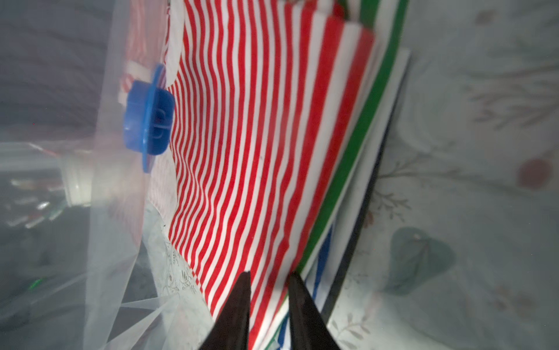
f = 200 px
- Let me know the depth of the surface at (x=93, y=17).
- 11.5 inches
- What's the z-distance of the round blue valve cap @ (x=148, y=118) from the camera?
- 3.5 inches
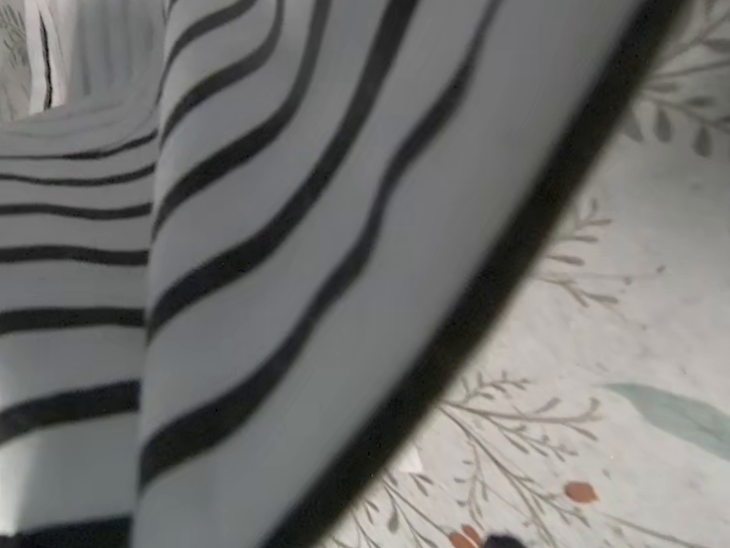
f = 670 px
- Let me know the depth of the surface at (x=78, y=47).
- 9.6 inches
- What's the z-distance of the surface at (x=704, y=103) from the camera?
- 4.7 inches
